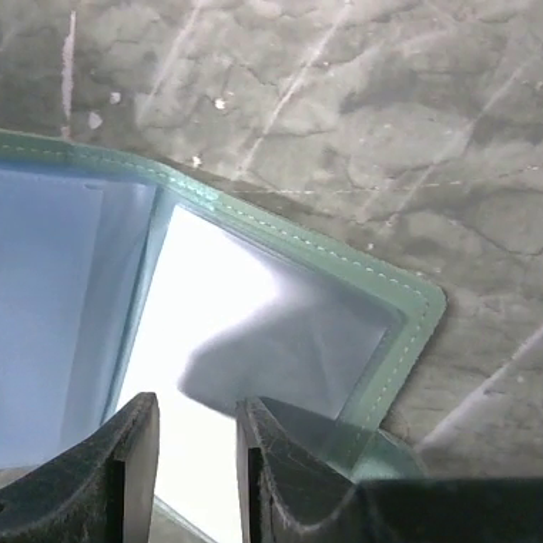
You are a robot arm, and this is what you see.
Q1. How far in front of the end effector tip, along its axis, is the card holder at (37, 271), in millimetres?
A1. 19

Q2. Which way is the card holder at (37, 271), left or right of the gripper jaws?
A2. left

